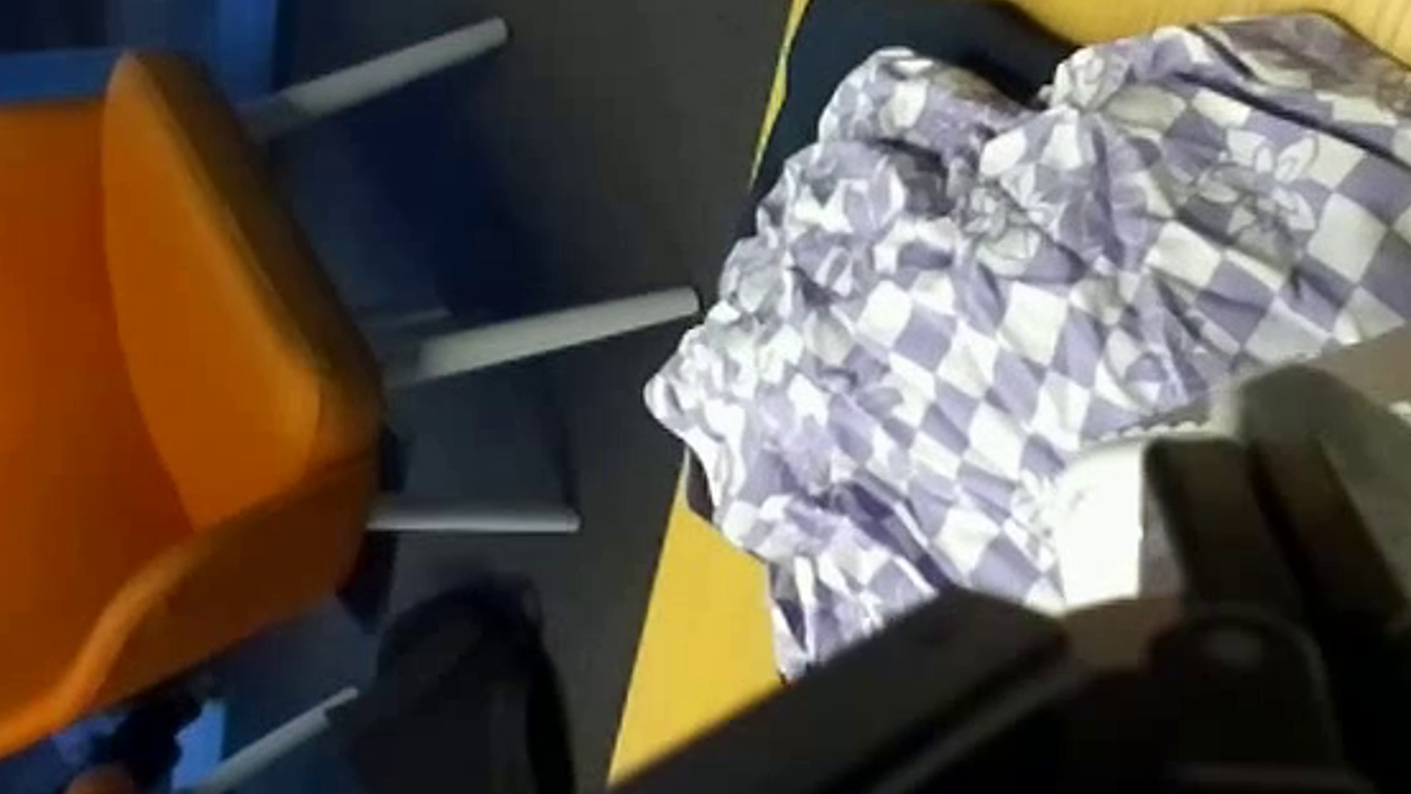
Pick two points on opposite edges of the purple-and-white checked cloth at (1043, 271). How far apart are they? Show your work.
Actual size ≈ 20.8 cm
Opposite edges: (714, 507), (1364, 43)
Size in the image = sqrt((1364 - 714)^2 + (507 - 43)^2) = 799 px
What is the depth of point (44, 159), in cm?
207.0
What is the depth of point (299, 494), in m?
1.824
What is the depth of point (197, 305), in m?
1.926
